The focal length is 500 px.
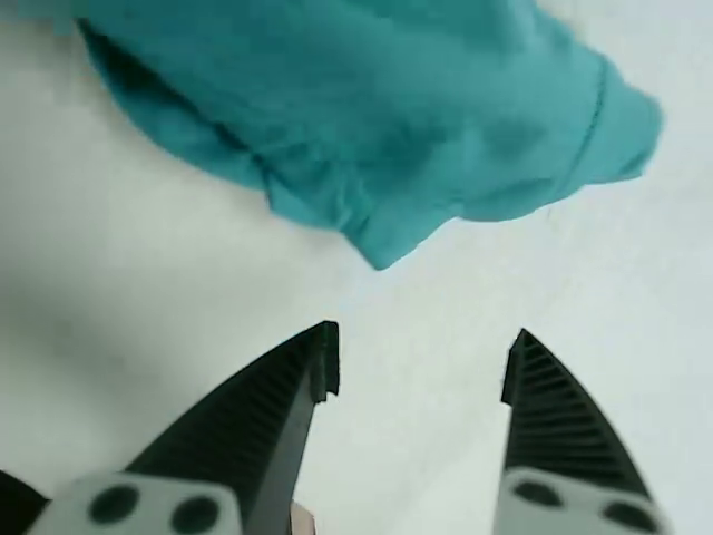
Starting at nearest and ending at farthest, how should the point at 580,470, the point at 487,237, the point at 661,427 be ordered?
the point at 580,470, the point at 487,237, the point at 661,427

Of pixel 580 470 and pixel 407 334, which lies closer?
pixel 580 470

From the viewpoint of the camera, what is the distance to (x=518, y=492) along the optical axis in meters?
0.075

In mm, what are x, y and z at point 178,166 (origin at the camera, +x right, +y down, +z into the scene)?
(-68, -36, 181)

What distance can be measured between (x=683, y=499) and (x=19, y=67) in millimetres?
331

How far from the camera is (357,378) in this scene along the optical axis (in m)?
0.213

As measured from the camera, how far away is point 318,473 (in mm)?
232

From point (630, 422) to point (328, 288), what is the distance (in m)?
0.147

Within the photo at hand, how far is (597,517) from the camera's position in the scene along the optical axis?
0.070m

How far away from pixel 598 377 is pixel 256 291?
5.80 inches

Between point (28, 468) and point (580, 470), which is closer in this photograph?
point (580, 470)

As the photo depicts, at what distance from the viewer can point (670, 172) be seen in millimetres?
183

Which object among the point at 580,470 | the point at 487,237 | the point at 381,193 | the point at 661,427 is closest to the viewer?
the point at 580,470

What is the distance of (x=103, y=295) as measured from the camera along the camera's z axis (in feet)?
0.650

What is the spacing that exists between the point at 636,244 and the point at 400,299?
0.303 feet

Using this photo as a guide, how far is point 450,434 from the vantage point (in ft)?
0.735

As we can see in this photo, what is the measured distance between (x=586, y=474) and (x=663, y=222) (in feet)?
0.464

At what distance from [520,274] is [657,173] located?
0.197 feet

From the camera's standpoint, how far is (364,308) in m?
0.201

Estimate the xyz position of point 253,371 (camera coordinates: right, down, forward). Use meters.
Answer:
(-0.025, 0.023, 0.110)

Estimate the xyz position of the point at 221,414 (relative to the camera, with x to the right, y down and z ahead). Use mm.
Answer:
(-28, 28, 97)

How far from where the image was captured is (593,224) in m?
0.190

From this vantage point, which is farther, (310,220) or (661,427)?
(661,427)
